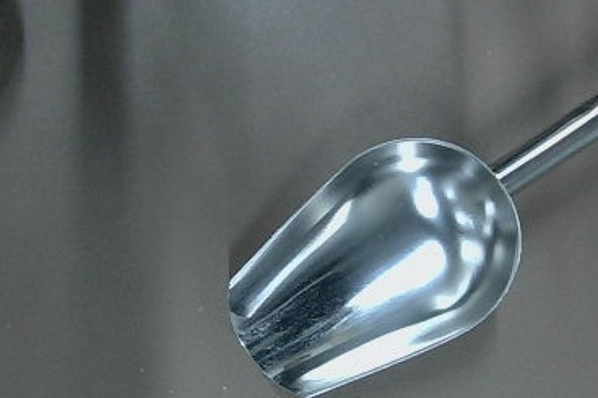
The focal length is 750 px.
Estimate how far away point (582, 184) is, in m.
0.394
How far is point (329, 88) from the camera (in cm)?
39.5
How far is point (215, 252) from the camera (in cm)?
39.0
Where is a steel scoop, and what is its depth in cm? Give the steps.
Position in the image: (397, 257)
Opposite edges: (423, 138), (503, 298)
Size in pixels = sqrt((503 - 423)**2 + (298 - 138)**2) = 179 px
Real size ~ 8.5 cm
Depth = focal length * real size / size in pixels = 750 * 8.5 / 179 = 35.6 cm
